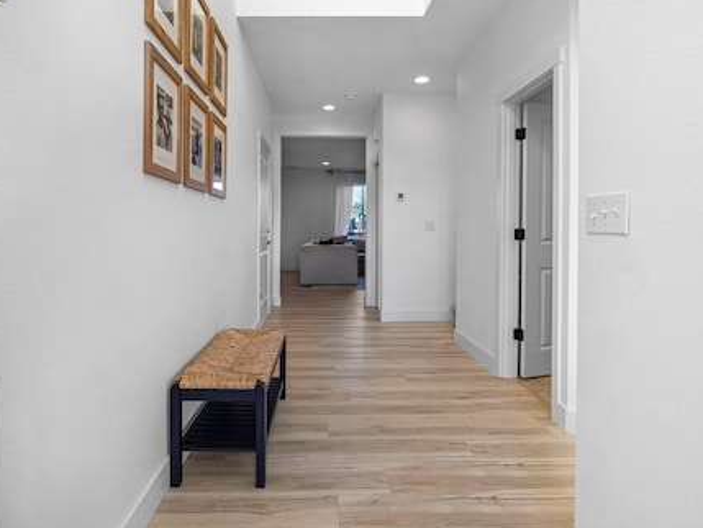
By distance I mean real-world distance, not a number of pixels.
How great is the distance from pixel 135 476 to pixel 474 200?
336cm

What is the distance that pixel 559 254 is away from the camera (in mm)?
2913

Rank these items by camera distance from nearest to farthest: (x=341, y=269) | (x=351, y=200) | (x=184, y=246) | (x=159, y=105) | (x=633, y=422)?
(x=633, y=422)
(x=159, y=105)
(x=184, y=246)
(x=341, y=269)
(x=351, y=200)

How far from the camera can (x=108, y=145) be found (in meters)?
1.54

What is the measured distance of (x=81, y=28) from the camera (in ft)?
4.43

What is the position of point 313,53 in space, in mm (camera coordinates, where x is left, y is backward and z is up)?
(326, -4631, 1837)

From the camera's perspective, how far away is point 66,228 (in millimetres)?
1306

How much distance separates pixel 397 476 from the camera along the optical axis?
2281 mm

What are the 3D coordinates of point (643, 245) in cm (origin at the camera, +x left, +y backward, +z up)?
(-68, -124, 4)

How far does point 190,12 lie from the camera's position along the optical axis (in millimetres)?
2374

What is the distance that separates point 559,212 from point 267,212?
13.3ft

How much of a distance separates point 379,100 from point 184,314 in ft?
15.0

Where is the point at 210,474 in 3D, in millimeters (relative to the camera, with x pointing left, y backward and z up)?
(597, -2299, -891)

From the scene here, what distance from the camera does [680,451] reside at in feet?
3.69

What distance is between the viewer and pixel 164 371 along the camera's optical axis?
2.10 metres

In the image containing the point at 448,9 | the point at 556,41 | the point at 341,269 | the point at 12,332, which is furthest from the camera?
the point at 341,269

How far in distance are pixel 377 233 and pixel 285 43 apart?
299 centimetres

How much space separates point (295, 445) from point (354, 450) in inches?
11.3

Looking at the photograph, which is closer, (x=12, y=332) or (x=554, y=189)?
(x=12, y=332)

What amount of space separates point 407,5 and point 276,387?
2.79 metres

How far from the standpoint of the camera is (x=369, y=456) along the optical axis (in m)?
2.47

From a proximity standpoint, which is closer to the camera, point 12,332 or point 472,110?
point 12,332

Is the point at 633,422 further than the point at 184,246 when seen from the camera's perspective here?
No
